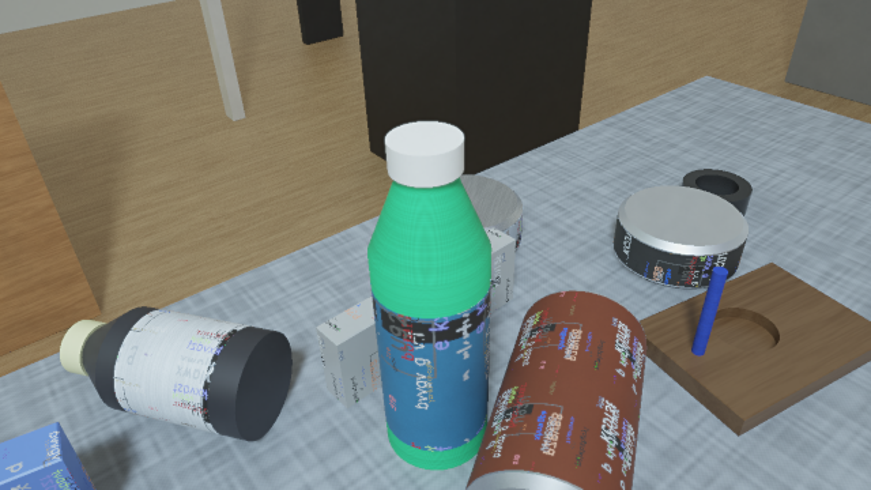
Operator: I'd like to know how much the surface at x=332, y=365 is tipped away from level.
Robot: 90 deg
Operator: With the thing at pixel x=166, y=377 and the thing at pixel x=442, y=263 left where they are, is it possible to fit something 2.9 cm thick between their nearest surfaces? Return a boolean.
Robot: true
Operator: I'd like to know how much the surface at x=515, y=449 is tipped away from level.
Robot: 26 deg
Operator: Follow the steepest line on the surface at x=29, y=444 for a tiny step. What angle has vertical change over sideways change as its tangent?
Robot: 0 deg
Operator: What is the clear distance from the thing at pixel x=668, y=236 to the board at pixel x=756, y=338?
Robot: 0.7 cm
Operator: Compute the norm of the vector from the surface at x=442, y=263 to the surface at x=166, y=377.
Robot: 15.9 cm
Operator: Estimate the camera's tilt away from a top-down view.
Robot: 55 deg
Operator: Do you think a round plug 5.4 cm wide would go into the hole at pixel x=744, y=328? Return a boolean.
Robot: false
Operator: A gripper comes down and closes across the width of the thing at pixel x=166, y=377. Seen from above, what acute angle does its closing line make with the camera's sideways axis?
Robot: 72 deg
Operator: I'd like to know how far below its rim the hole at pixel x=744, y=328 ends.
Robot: 0.8 cm
